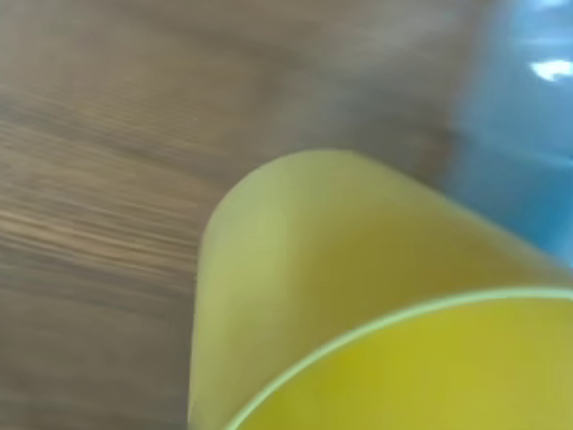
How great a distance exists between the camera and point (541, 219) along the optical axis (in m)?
0.331

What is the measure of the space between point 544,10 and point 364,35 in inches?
3.86

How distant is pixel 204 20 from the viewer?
271mm

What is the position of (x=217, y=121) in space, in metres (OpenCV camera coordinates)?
(-0.031, -0.042, 0.282)

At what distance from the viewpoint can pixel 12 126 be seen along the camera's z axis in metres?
0.250

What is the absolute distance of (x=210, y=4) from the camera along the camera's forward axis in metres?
0.271

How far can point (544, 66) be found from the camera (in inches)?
13.41

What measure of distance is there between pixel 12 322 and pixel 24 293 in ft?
0.048

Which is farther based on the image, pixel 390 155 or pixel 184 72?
pixel 390 155

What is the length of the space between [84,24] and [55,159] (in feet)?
0.187

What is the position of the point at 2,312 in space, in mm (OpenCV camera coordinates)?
(-126, 43, 263)

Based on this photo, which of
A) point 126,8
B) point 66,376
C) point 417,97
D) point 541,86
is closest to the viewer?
point 126,8

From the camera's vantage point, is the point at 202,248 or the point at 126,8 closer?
the point at 126,8

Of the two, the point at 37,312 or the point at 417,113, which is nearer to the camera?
the point at 37,312

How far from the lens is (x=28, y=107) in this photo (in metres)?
0.250

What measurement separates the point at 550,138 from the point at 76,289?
25.3 centimetres

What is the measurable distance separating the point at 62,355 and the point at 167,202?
0.086m

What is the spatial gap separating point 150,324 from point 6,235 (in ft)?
0.255

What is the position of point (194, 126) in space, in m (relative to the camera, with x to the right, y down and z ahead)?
(-0.041, -0.039, 0.279)

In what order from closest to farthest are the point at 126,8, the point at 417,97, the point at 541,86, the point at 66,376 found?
the point at 126,8 → the point at 66,376 → the point at 417,97 → the point at 541,86

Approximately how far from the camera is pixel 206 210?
0.289 m

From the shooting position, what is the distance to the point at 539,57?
0.338 metres

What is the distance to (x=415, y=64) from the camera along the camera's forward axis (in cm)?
31.3
